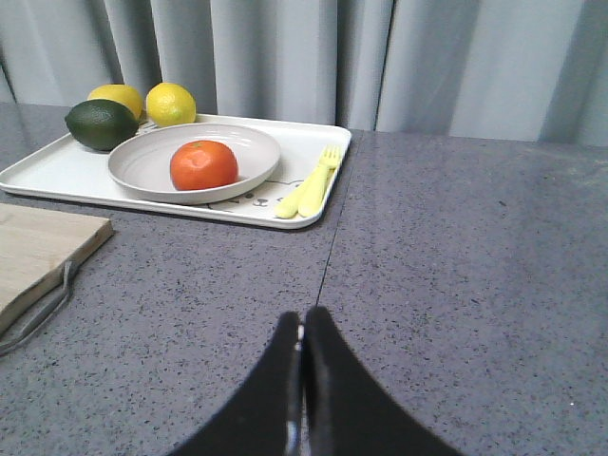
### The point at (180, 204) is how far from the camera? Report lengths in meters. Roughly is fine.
0.49 meters

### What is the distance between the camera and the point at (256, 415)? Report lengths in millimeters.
71 millimeters

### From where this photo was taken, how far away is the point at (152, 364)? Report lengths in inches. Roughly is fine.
13 inches

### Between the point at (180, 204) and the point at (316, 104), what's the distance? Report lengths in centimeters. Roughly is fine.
30 centimeters

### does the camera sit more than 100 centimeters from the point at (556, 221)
no

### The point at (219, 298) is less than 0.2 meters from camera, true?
no

